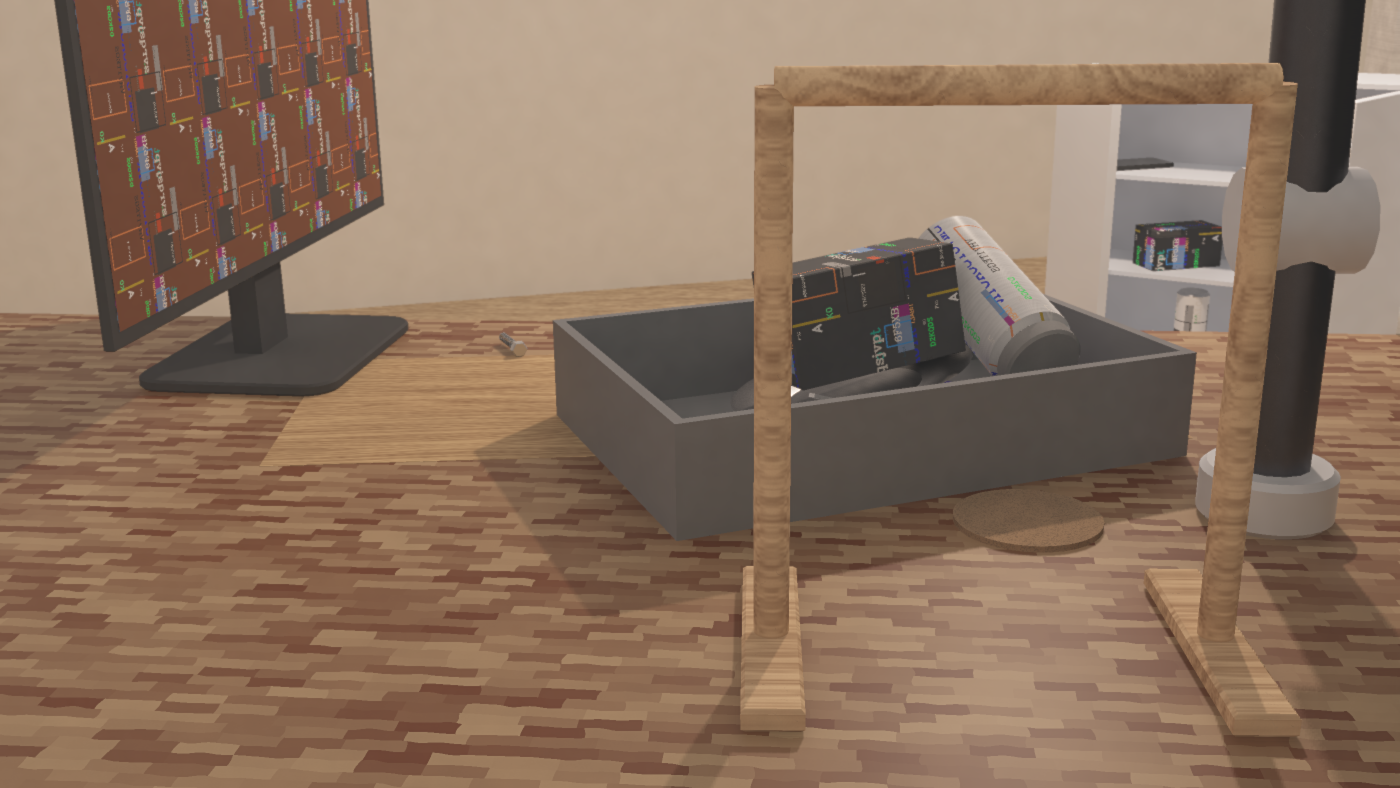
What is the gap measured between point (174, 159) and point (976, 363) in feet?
2.140

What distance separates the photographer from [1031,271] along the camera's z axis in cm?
465.1

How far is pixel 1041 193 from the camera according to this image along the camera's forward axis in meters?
4.782

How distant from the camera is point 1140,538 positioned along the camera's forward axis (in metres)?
0.877

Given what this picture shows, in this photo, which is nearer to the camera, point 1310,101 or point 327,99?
point 1310,101

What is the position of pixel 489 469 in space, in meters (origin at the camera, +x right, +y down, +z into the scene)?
(-0.145, 0.052, 1.000)

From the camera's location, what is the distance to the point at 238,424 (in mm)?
1096

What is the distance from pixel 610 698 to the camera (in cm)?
70.1

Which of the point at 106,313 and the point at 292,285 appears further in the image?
the point at 292,285

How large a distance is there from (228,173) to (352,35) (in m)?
0.307

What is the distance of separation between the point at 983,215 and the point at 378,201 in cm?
352.1

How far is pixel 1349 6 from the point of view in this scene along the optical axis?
79.8cm

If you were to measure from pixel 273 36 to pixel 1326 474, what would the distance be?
885mm

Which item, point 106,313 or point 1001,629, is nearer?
point 1001,629

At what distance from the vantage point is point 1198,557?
0.850 meters

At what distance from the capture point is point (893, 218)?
466.6cm

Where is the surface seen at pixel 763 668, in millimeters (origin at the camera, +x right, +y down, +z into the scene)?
(31, 133, 703)
